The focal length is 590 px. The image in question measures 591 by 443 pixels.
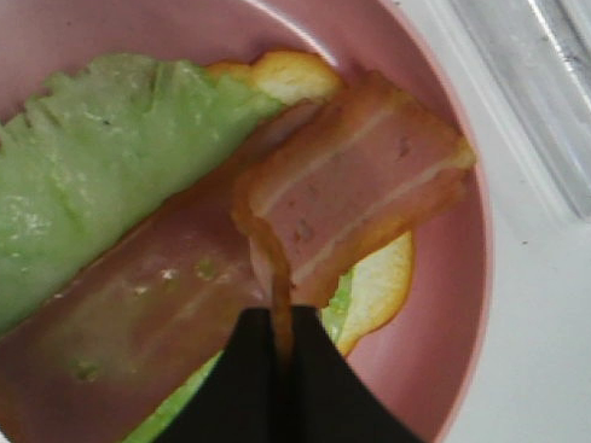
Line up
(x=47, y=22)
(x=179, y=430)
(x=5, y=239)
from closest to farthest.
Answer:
(x=179, y=430) → (x=5, y=239) → (x=47, y=22)

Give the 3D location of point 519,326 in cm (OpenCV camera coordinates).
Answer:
(8.7, 4.1, 23.8)

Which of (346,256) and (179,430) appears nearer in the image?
(179,430)

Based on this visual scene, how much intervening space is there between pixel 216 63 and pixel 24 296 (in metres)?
0.084

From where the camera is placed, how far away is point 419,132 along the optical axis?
16.9cm

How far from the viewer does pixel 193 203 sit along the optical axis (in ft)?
0.544

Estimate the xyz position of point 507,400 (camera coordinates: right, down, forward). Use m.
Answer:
(0.081, 0.069, 0.239)

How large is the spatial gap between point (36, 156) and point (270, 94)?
0.067 m

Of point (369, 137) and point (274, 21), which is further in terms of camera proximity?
point (274, 21)

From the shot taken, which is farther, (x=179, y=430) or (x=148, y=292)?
(x=148, y=292)

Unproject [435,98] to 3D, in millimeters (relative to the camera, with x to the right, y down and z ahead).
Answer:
(44, -39, 187)

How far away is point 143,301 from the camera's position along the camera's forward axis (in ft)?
0.534

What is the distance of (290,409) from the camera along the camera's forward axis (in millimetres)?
99

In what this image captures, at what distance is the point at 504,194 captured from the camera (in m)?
0.233

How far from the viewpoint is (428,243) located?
0.203m

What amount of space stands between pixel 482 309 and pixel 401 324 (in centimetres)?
2.7

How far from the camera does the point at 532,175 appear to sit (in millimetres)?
235

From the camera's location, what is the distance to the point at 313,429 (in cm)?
7.7

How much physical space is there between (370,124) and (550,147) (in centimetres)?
10.5

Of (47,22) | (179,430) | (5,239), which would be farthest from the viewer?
(47,22)

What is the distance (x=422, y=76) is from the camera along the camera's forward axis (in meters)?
0.186

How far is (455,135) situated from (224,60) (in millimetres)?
72

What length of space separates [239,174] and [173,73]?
34 mm
